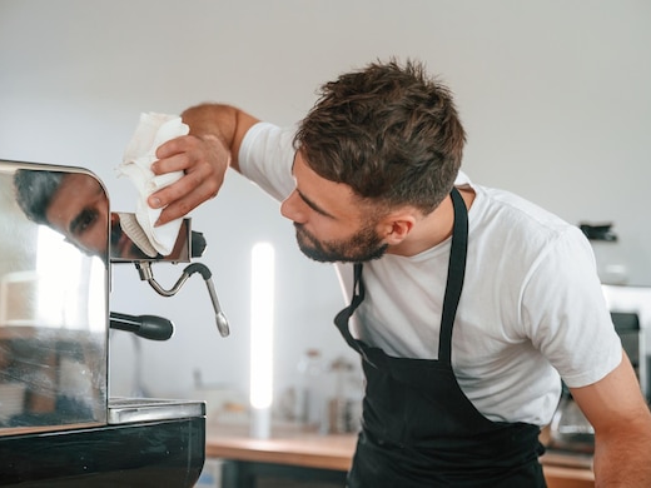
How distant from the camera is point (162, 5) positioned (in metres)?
3.86

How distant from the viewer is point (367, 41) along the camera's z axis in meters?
3.24

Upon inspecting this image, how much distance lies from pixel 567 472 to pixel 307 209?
1156mm

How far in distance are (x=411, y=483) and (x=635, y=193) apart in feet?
4.50

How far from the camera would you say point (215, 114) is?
1.86 m

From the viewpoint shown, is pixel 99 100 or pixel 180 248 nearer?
pixel 180 248

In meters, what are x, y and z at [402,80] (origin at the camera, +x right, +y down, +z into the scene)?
(0.12, -0.25, 1.51)

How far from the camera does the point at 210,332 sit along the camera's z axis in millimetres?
3672

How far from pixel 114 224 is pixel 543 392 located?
0.82 metres

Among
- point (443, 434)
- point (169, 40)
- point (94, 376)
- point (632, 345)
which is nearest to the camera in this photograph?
point (94, 376)

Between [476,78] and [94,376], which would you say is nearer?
[94,376]

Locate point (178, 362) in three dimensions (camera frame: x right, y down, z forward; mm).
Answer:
(-555, 446, 3755)

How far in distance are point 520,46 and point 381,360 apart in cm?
156

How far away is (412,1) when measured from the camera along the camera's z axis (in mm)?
3143

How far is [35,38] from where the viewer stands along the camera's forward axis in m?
4.33

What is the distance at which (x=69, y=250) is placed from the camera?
3.73 ft

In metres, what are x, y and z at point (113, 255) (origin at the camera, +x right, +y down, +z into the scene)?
(-0.27, 0.01, 1.26)

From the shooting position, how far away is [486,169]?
9.88 ft

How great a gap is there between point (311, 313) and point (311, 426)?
38 cm

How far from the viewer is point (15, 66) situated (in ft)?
14.5

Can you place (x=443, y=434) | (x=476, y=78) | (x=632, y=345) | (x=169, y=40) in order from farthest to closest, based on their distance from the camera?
(x=169, y=40), (x=476, y=78), (x=632, y=345), (x=443, y=434)

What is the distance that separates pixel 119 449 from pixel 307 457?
1626 mm

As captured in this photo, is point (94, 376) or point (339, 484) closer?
point (94, 376)
